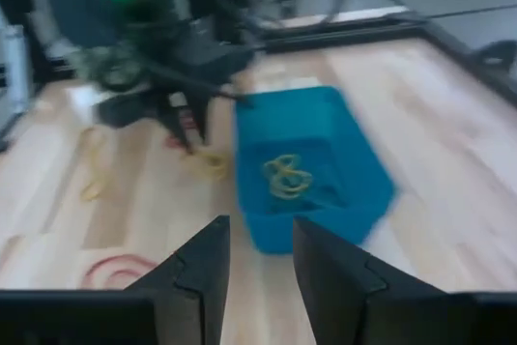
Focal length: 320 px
The teal bin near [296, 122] closer than 20 centimeters to the fingertips?
(A) No
(B) Yes
-> A
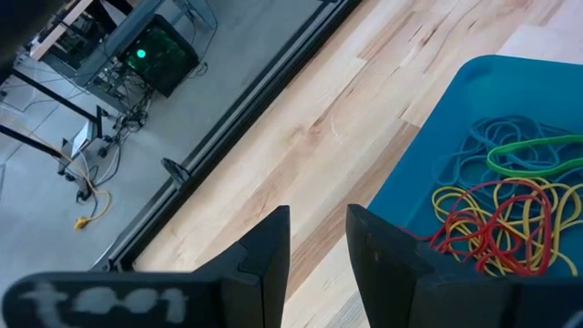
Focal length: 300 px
The teal bin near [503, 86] closer than 10 centimeters to the fingertips?
(A) Yes
(B) No
-> B
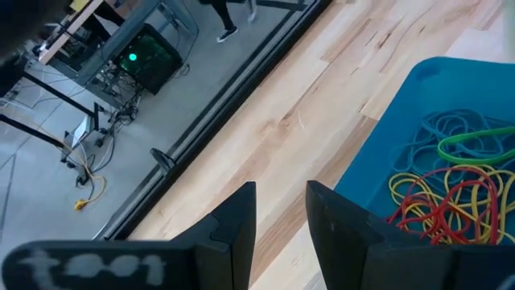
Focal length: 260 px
The teal bin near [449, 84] closer than 17 centimeters to the fingertips?
(A) No
(B) Yes
-> A
